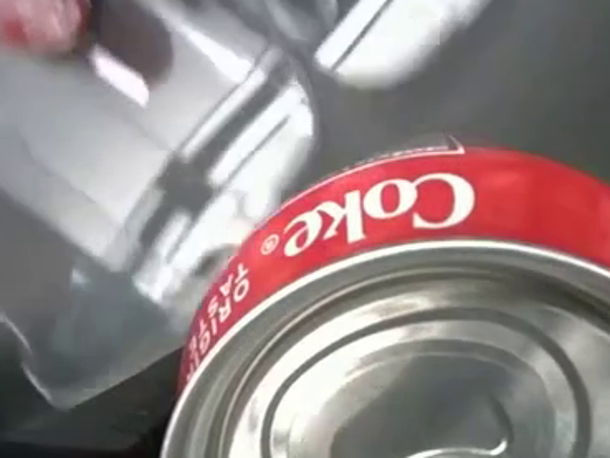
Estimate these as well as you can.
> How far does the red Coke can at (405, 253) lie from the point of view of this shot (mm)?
59 mm.
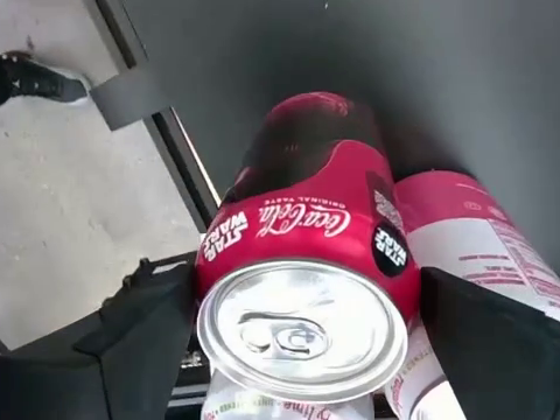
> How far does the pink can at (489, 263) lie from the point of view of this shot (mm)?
123 mm.
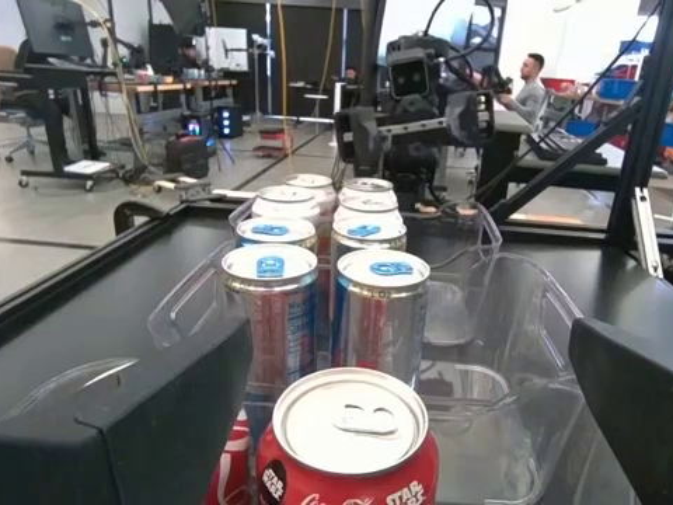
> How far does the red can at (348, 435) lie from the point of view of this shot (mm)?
149 mm.
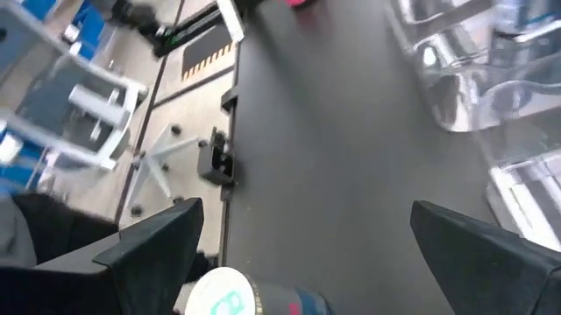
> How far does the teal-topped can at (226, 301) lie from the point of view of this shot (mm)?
178 mm.
